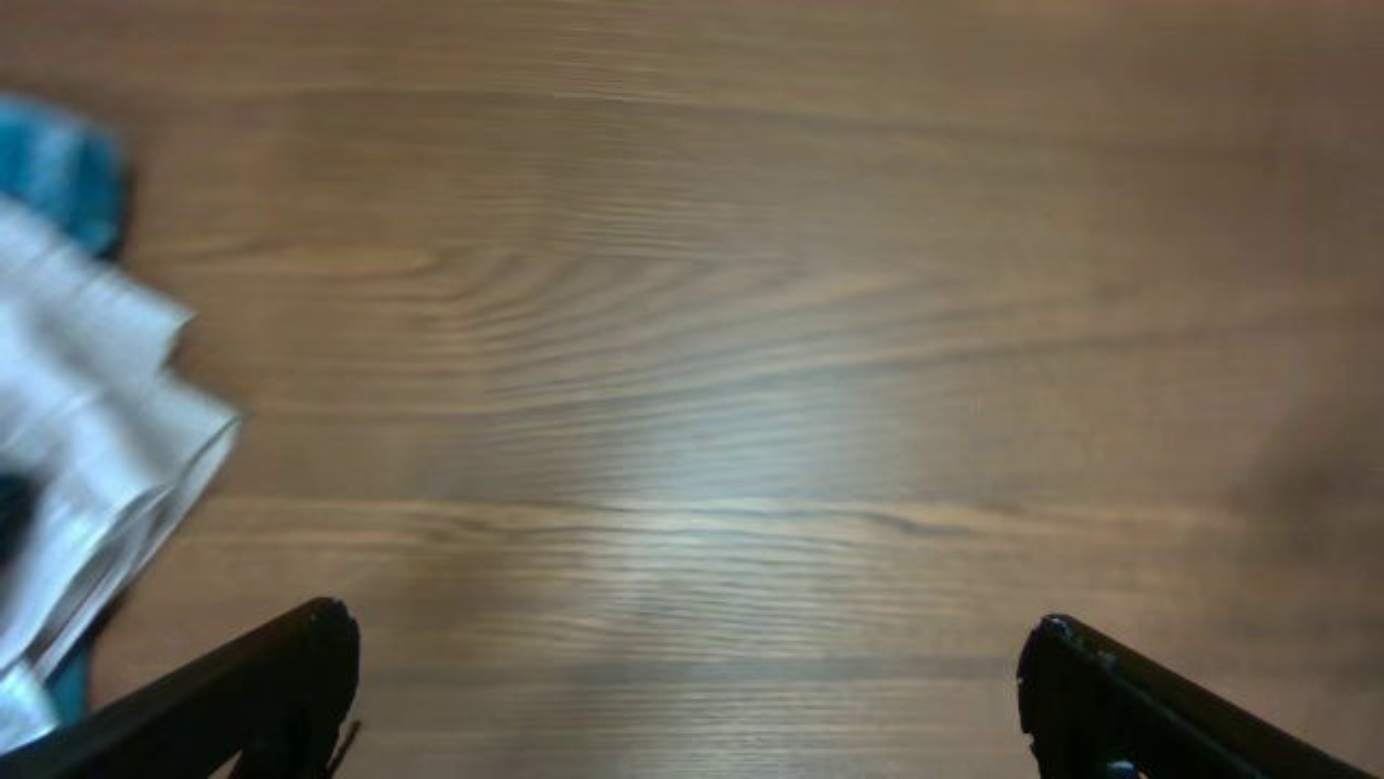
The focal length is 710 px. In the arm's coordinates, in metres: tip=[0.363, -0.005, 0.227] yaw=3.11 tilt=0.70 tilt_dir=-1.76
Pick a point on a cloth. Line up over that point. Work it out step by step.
Cloth: pixel (117, 440)
Going straight down, the gripper lands at: (623, 582)
Error right in the picture ≈ -0.183 m
Error up in the picture ≈ 0.049 m
Picture right, in the arm's axes = (cos(yaw), sin(yaw)) = (cos(3.11), sin(3.11)) = (-1.000, 0.032)
Picture up, in the arm's axes = (-sin(yaw), cos(yaw)) = (-0.032, -1.000)
Move = error right * picture right + error up * picture up = -0.183 * (-1.000, 0.032) + 0.049 * (-0.032, -1.000) = (0.181, -0.055) m
Target = tip + move = (0.363, -0.005) + (0.181, -0.055) = (0.544, -0.060) m
Distance to move = sqrt(0.181^2 + (-0.055)^2) = 0.189 m
Already lined up (within 0.02 m)? 0.189 >= 0.02, so no
